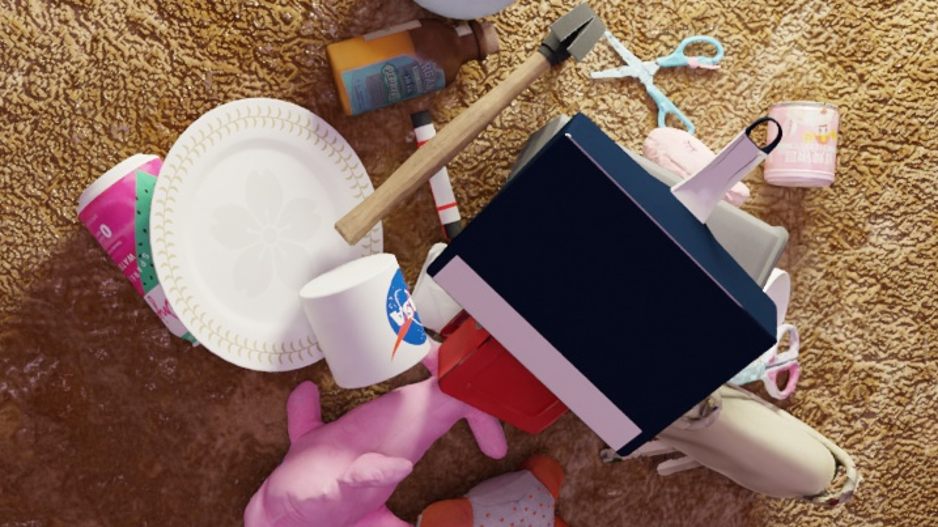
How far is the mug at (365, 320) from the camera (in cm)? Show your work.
Edge pixels: (341, 265), (391, 378)
True size across the view ≈ 11.2 cm
Apparent size = √((391 - 341)² + (378 - 265)²) = 124 px
Focal length ≈ 1200 px
Distance = focal length · true size / apparent size = 1200 · 11.2 / 124 = 108.4 cm
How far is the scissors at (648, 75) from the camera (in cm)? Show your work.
Edge pixels: (606, 31), (712, 69)
True size across the view ≈ 11.1 cm
Apparent size = √((712 - 606)² + (69 - 31)²) = 113 px
Distance = focal length · true size / apparent size = 1200 · 11.1 / 113 = 117.9 cm
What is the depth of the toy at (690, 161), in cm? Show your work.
Edge pixels: (646, 134), (750, 195)
True size across the view ≈ 11.4 cm
Apparent size = √((750 - 646)² + (195 - 134)²) = 121 px
Distance = focal length · true size / apparent size = 1200 · 11.4 / 121 = 113.1 cm
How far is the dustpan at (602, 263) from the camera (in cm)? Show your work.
Edge pixels: (503, 186), (714, 391)
True size across the view ≈ 23.9 cm
Apparent size = √((714 - 503)² + (391 - 186)²) = 294 px
Distance = focal length · true size / apparent size = 1200 · 23.9 / 294 = 97.6 cm
